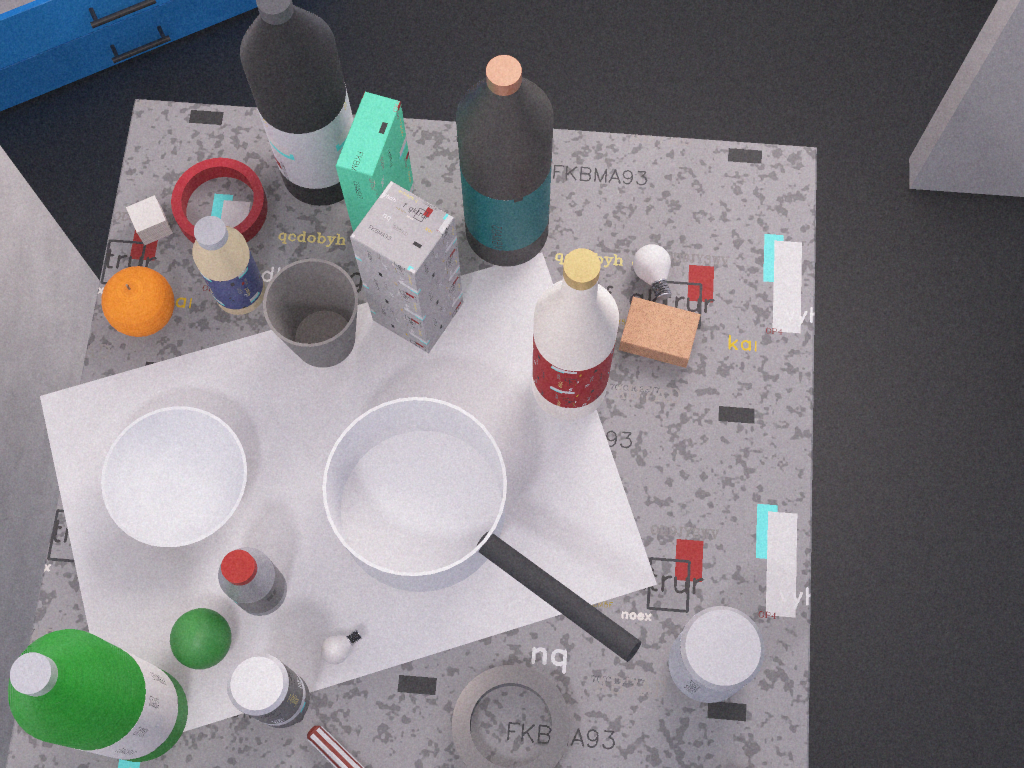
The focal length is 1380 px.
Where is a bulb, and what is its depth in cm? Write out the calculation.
Position in the image: (338, 647)
Edges: (325, 660), (356, 629)
Apparent span = sqrt((356 - 325)^2 + (660 - 629)^2) = 44 px
Real span: about 4.1 cm
Depth = focal length * real span / apparent span = 1380 * 4.1 / 44 = 128.6 cm
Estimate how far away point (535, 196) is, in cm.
131.3
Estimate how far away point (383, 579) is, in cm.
130.5
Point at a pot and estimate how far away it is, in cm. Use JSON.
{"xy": [436, 507], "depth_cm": 135.8}
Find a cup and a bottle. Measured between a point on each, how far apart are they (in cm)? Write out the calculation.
Cup: pixel (313, 310), depth: about 142.1 cm
Bottle: pixel (252, 581), depth: about 123.7 cm
Gap in the image plane: about 25.4 cm
Depth gap = 142.1 - 123.7 = 18.4 cm
Total distance = sqrt(gap in the image plane^2 + depth gap^2) = sqrt(25.4^2 + 18.4^2) = 31.4 cm
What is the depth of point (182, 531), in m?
1.342
